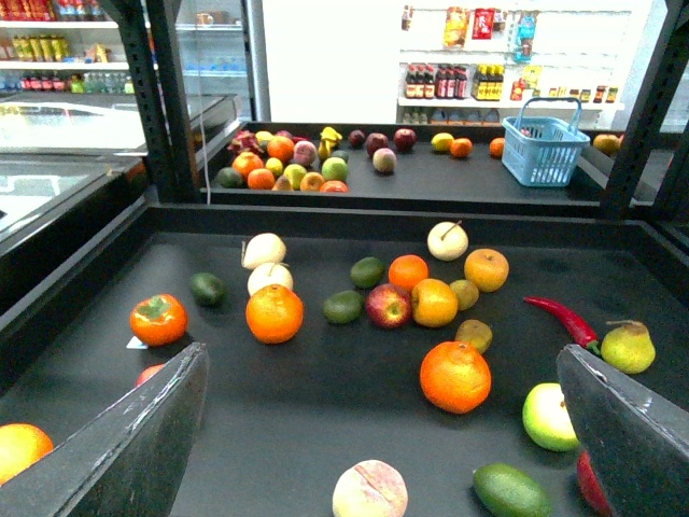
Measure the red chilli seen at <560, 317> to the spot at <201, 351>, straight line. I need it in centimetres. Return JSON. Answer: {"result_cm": 80.5}
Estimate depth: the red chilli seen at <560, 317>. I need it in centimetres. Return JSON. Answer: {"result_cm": 77.6}
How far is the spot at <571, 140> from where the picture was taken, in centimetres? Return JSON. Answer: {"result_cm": 125.7}
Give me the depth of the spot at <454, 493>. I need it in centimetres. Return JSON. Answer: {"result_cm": 50.6}
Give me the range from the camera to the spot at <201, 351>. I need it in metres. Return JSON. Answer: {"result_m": 0.096}
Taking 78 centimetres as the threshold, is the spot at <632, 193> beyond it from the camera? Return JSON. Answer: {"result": true}
